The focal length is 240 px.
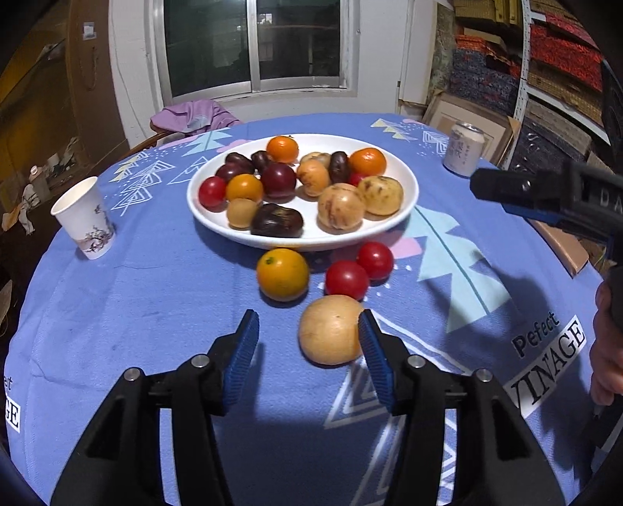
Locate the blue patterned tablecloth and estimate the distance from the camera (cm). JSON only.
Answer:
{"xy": [117, 296], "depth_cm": 17.3}

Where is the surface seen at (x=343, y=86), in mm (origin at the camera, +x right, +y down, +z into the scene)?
(221, -1061, 1214)

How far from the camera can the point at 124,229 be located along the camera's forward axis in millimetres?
244

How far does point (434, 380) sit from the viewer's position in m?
0.063

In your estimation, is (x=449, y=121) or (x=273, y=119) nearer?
(x=273, y=119)

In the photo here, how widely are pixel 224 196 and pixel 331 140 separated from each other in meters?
0.199

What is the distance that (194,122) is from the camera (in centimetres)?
83.9

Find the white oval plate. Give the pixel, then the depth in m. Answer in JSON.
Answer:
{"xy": [409, 194], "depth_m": 0.225}

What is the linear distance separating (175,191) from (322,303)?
0.282 metres

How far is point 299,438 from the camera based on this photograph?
0.108 meters

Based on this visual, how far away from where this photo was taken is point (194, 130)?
0.857 metres

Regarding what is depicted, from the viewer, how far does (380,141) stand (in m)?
0.416

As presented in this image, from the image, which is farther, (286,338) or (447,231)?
(447,231)

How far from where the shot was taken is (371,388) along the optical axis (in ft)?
0.424

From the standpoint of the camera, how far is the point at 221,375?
7.2 centimetres

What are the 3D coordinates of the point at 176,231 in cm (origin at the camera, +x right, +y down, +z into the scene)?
(-14.4, -2.8, 23.5)

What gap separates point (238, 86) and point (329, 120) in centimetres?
100.4

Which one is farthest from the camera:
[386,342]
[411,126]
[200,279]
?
[411,126]

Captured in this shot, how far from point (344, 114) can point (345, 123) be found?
0.279 feet
